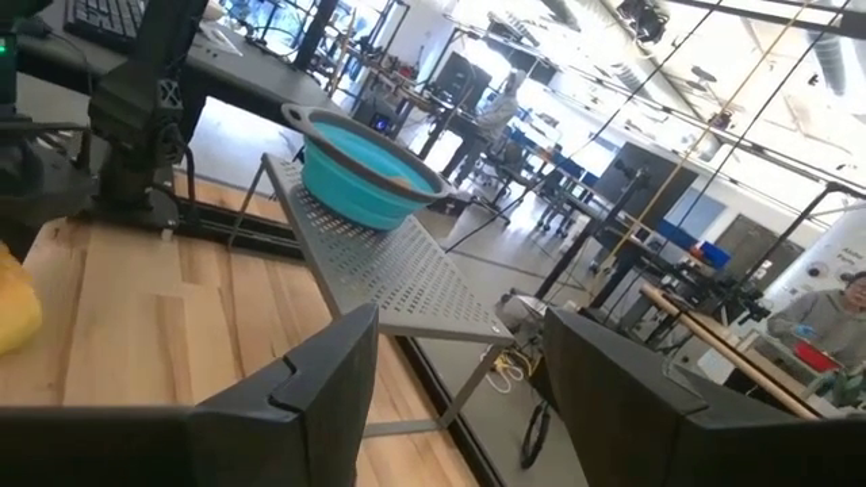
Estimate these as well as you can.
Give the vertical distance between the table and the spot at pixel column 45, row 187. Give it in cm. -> Roughly 13.6 cm
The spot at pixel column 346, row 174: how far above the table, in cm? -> Roughly 21.1 cm
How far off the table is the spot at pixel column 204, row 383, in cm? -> Roughly 0.0 cm
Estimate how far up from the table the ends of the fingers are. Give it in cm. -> Roughly 30.2 cm
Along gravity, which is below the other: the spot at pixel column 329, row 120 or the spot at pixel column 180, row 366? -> The spot at pixel column 180, row 366
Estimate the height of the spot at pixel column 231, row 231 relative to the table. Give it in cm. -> Roughly 1.7 cm
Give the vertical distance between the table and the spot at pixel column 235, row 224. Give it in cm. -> Roughly 2.4 cm
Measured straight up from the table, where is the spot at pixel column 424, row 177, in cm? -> Roughly 21.8 cm
